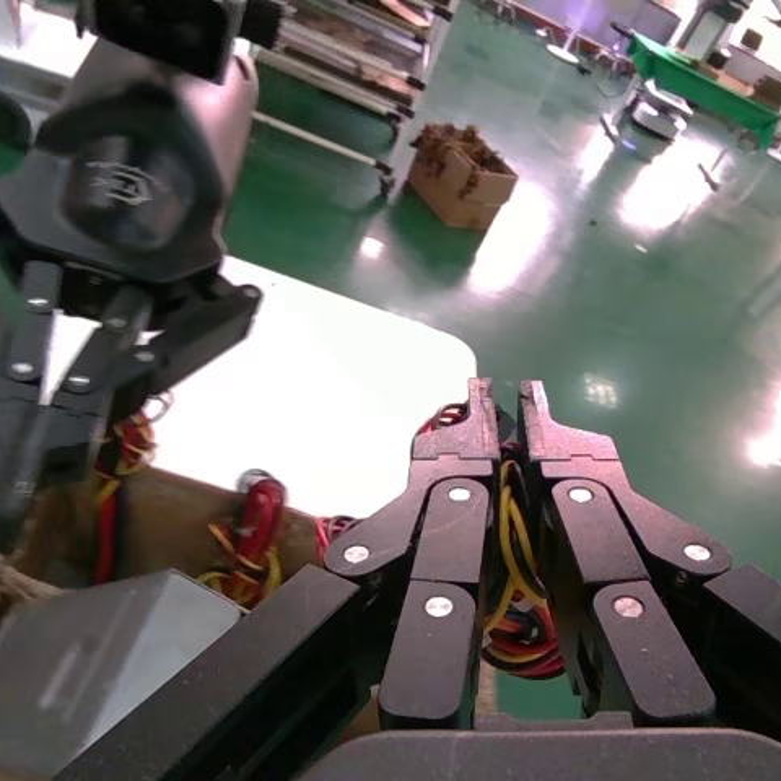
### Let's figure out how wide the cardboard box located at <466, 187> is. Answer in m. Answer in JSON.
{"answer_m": 0.466}

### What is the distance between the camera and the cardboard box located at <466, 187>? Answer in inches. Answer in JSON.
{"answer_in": 115.6}

